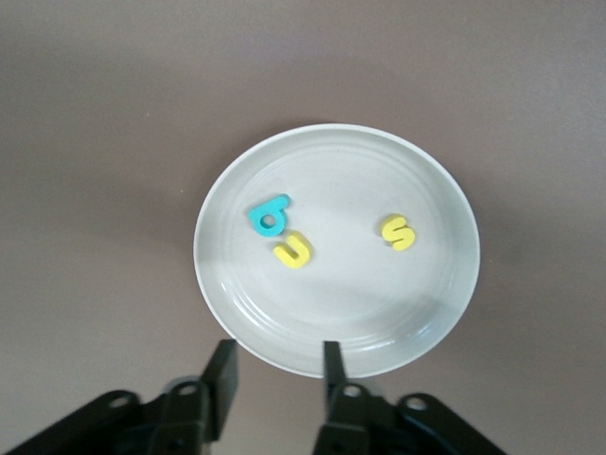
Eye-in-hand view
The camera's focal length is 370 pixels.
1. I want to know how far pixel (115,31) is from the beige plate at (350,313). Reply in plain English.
The straight-line distance between pixel (115,31) and the beige plate at (350,313) is 25.9 centimetres.
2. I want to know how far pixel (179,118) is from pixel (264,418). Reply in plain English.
The straight-line distance between pixel (179,118) and pixel (264,418) is 28.3 centimetres.
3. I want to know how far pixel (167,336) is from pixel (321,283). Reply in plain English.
The straight-line distance between pixel (167,336) and pixel (321,283) is 15.1 centimetres.
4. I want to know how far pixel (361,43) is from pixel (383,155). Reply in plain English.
The straight-line distance between pixel (361,43) and pixel (383,155) is 7.1 centimetres.
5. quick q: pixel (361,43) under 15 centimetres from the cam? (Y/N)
N
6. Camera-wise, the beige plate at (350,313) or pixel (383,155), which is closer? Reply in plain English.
The beige plate at (350,313) and pixel (383,155) differ in depth, and the closer of them is pixel (383,155).
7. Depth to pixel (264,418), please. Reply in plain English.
The depth at pixel (264,418) is 35.3 centimetres.
